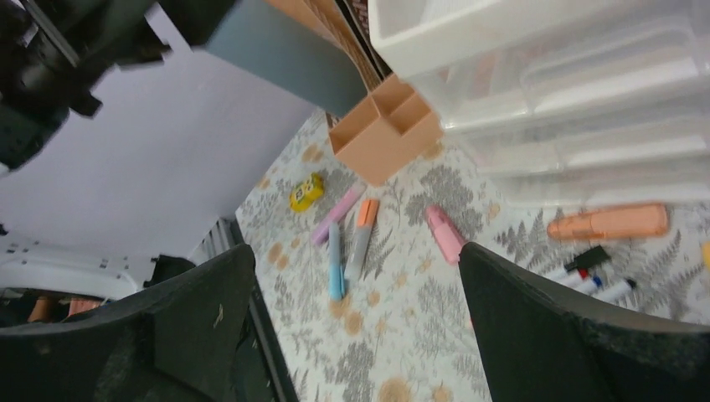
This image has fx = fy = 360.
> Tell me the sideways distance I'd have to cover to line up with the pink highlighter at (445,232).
It's 9.6 centimetres right.
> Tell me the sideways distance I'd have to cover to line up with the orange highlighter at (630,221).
It's 21.7 centimetres right.
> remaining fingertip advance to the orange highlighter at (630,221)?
That'd be 9.2 centimetres.
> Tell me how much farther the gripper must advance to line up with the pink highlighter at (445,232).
Looks like 15.2 centimetres.
